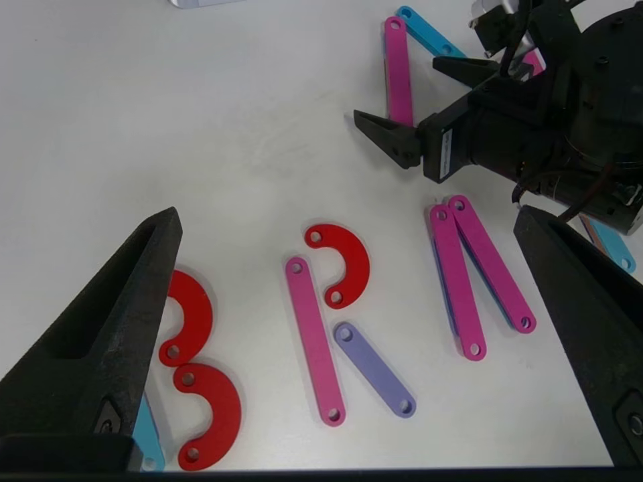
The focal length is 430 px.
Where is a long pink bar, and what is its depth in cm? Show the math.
Location: (448, 246)
Opposite edges: (437, 206), (475, 360)
Size in the image = sqrt((475 - 437)^2 + (360 - 206)^2) = 159 px
Real size: about 13.1 cm
Distance from the camera = focal length * real size / size in the image = 430 * 13.1 / 159 = 35.4 cm
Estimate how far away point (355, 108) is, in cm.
38.3
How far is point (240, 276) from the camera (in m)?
0.33
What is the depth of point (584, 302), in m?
0.09
